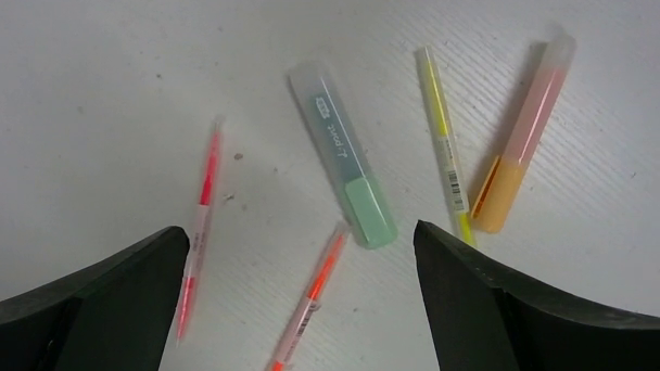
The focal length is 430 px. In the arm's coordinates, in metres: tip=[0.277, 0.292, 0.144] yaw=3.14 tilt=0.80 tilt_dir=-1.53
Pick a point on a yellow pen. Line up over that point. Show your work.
Yellow pen: at (436, 107)
Spot straight below the gripper: (316, 194)
Error right in the image ≈ 0.074 m
Error up in the image ≈ 0.052 m
Image right, in the arm's axes = (cos(yaw), sin(yaw)) = (cos(3.14), sin(3.14)) = (-1.000, 0.002)
Image up, in the arm's axes = (-sin(yaw), cos(yaw)) = (-0.002, -1.000)
Move = error right × image right + error up × image up = 0.074 × (-1.000, 0.002) + 0.052 × (-0.002, -1.000) = (-0.074, -0.052) m
New position = tip + move = (0.277, 0.292) + (-0.074, -0.052) = (0.203, 0.240) m
Distance to move = √((-0.074)² + (-0.052)²) = 0.090 m
Lined up already (within 0.02 m)? 0.090 ≥ 0.02, so no
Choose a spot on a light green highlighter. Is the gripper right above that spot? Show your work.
Light green highlighter: at (357, 187)
Spot straight below the gripper: (316, 194)
Error right in the image ≈ 0.026 m
Error up in the image ≈ 0.005 m
Image right, in the arm's axes = (cos(yaw), sin(yaw)) = (cos(3.14), sin(3.14)) = (-1.000, 0.002)
Image up, in the arm's axes = (-sin(yaw), cos(yaw)) = (-0.002, -1.000)
Move = error right × image right + error up × image up = 0.026 × (-1.000, 0.002) + 0.005 × (-0.002, -1.000) = (-0.026, -0.005) m
New position = tip + move = (0.277, 0.292) + (-0.026, -0.005) = (0.251, 0.287) m
Distance to move = √((-0.026)² + (-0.005)²) = 0.026 m
Lined up (within 0.02 m)? 0.026 ≥ 0.02, so no
